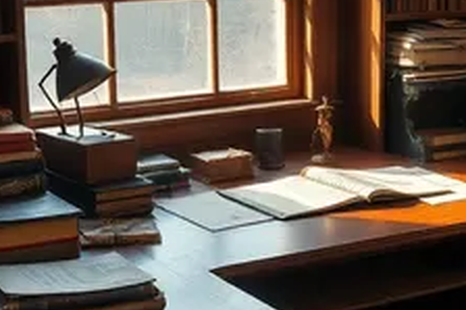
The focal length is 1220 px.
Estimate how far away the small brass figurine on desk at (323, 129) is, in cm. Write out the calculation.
Endpoints: (325, 95), (320, 163)
Physical span ≈ 20.2 cm
Span in the image = sqrt((325 - 320)^2 + (163 - 95)^2) = 68 px
Depth = focal length * physical span / span in the image = 1220 * 20.2 / 68 = 362.4 cm
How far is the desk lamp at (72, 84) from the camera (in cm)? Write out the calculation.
Endpoints: (55, 38), (100, 185)
Physical span ≈ 36.8 cm
Span in the image = sqrt((100 - 55)^2 + (185 - 38)^2) = 154 px
Depth = focal length * physical span / span in the image = 1220 * 36.8 / 154 = 291.5 cm
